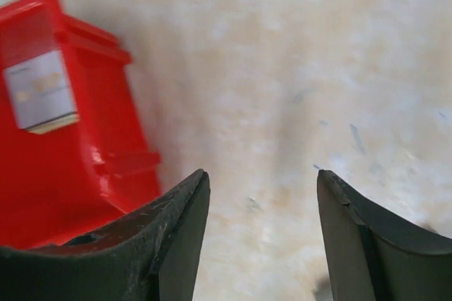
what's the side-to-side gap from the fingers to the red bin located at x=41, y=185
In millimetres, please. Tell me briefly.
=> 190 millimetres left, approximately.
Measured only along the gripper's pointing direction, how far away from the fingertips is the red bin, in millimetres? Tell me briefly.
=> It's 62 millimetres.
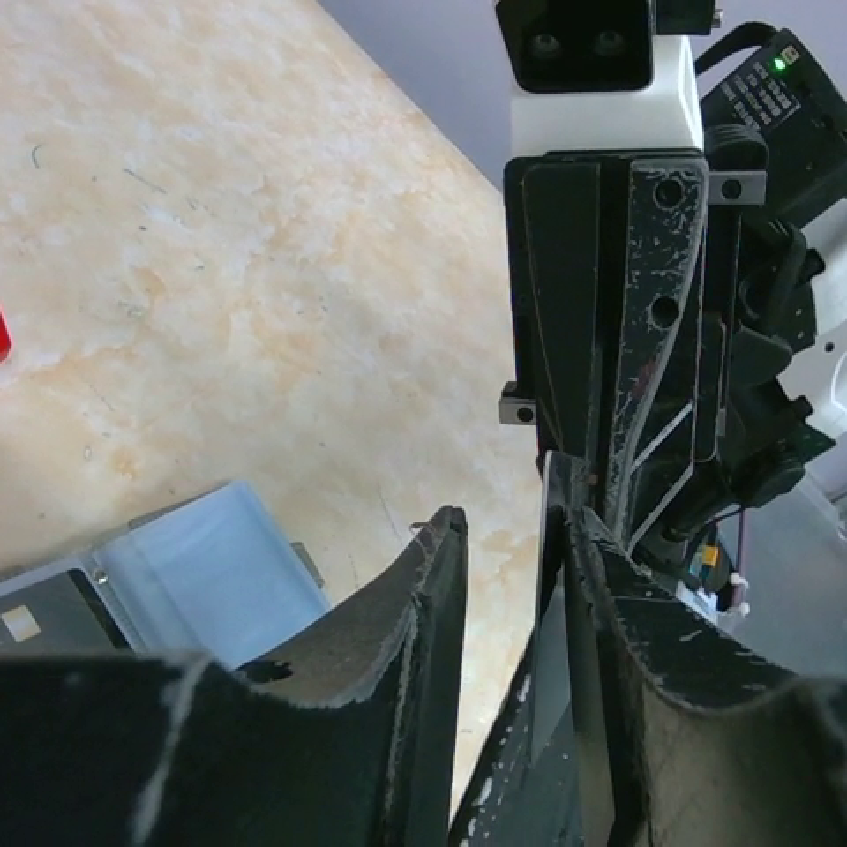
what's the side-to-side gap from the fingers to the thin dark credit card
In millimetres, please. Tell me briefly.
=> 157 millimetres left, approximately.
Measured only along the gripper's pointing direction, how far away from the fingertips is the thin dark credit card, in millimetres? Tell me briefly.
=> It's 32 millimetres.
